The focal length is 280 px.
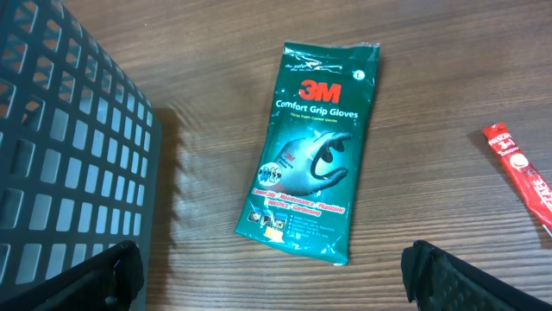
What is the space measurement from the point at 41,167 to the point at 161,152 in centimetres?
20.8

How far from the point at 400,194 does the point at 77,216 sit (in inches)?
13.61

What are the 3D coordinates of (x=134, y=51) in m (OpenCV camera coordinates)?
(-0.255, -0.188, 0.497)

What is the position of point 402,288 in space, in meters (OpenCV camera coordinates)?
(0.142, 0.150, 0.315)

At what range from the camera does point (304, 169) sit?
0.358 meters

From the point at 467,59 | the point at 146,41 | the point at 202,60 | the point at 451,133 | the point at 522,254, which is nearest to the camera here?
the point at 522,254

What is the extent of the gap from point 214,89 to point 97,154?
210 mm

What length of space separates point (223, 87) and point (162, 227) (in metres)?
0.226

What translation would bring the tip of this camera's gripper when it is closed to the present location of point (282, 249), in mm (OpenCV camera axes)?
(7, 78, 242)

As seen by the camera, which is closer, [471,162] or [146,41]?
[471,162]

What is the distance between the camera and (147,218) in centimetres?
37.0

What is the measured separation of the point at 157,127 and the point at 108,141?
4.74 inches

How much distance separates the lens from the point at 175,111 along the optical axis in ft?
1.450

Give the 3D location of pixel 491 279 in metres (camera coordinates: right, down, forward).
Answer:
(0.051, 0.029, 0.066)

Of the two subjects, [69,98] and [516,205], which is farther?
[516,205]

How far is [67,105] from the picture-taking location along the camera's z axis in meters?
0.245

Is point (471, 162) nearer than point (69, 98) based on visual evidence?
No

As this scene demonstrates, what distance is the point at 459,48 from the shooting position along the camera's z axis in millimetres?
390

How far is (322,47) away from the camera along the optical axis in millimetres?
409

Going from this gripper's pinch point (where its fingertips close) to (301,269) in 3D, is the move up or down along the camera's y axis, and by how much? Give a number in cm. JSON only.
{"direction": "down", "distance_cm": 10.4}

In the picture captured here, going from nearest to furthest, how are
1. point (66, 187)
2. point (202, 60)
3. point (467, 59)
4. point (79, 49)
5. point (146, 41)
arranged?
point (66, 187) → point (79, 49) → point (467, 59) → point (202, 60) → point (146, 41)

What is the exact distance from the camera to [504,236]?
0.313 metres

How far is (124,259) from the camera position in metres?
0.085

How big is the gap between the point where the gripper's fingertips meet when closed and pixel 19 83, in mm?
233

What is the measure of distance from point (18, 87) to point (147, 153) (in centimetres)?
17.9

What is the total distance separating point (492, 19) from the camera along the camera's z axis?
1.293 feet

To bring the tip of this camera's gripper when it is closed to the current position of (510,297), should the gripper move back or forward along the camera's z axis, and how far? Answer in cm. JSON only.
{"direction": "back", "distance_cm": 3.7}
